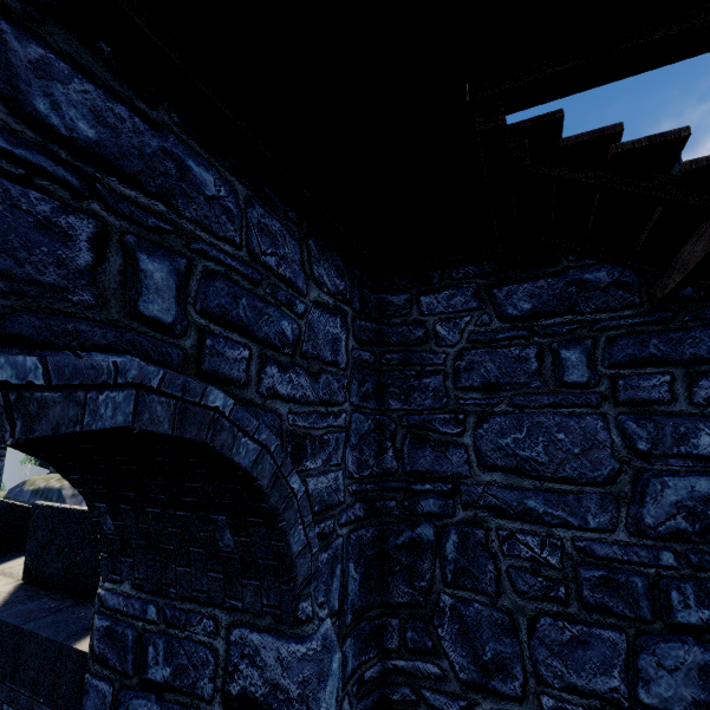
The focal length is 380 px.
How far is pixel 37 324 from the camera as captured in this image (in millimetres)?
1427

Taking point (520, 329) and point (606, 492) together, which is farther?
point (520, 329)

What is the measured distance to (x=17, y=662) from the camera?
3775 millimetres

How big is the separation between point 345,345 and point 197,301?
1.83m

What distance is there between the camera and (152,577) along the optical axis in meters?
3.15

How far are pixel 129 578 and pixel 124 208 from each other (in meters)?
3.13

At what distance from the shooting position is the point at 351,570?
3.50m

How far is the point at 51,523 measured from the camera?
4.92m

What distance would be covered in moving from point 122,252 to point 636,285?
4.00 m

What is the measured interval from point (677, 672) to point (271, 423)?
3.69 m

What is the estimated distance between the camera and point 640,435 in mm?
3205

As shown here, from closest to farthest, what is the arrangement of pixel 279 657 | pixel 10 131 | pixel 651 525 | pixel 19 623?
pixel 10 131, pixel 279 657, pixel 651 525, pixel 19 623

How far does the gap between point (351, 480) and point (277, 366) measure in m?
1.55

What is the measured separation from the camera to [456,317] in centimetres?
408

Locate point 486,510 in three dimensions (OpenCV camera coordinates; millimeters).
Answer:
(1282, 1521, 3623)

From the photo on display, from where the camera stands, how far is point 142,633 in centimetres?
311

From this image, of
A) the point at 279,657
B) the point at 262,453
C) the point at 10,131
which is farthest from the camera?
the point at 279,657

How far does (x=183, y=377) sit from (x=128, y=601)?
8.65ft

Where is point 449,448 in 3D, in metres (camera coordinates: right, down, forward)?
(0.98, 0.97, 3.87)

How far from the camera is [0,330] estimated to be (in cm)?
133

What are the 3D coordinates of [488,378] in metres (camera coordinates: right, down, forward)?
(1.37, 0.25, 3.83)

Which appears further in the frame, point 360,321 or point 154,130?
point 360,321

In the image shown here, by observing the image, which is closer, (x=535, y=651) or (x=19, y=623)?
(x=535, y=651)
